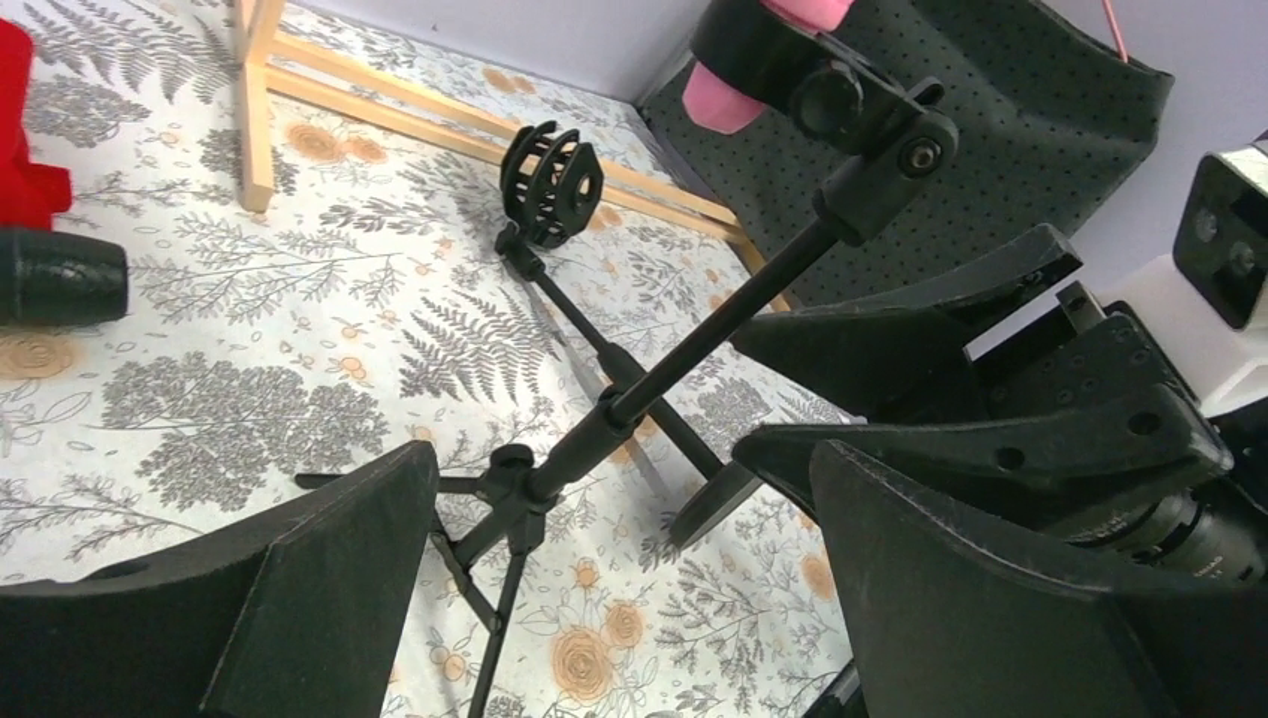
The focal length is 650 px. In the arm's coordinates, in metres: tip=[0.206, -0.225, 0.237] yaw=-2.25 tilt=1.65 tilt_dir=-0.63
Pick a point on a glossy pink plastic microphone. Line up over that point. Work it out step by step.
Glossy pink plastic microphone: pixel (719, 105)
Going straight down, the gripper lands at: (322, 708)
Error right in the picture ≈ -0.010 m (measured parallel to the ground, though from here the point appears right of the landing spot)
Error up in the picture ≈ 0.074 m
Picture right, in the arm's axes = (cos(yaw), sin(yaw)) = (cos(-2.25), sin(-2.25)) = (-0.628, -0.778)
Picture up, in the arm's axes = (-sin(yaw), cos(yaw)) = (0.778, -0.628)
Move = error right × picture right + error up × picture up = -0.010 × (-0.628, -0.778) + 0.074 × (0.778, -0.628) = (0.064, -0.039) m
New position = tip + move = (0.206, -0.225) + (0.064, -0.039) = (0.270, -0.264) m
Length of the move = √(0.064² + (-0.039)²) = 0.075 m
Already lined up (within 0.02 m)? 0.075 ≥ 0.02, so no
